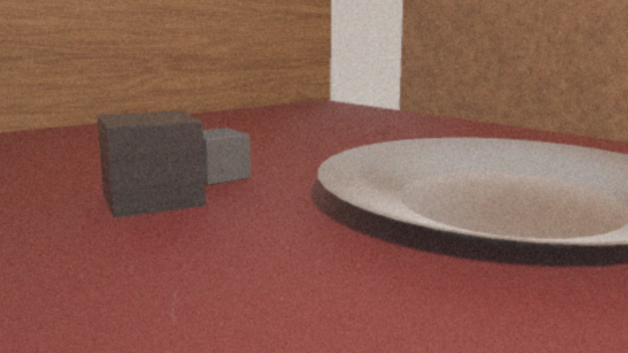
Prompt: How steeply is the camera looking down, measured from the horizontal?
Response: 15°

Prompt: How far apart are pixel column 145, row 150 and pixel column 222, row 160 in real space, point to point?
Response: 3 inches

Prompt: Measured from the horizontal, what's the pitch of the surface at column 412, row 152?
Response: 20°

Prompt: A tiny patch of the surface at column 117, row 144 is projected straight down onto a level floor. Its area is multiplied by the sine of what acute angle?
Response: 0°

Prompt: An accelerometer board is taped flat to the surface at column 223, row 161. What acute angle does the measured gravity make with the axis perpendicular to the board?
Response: 90°

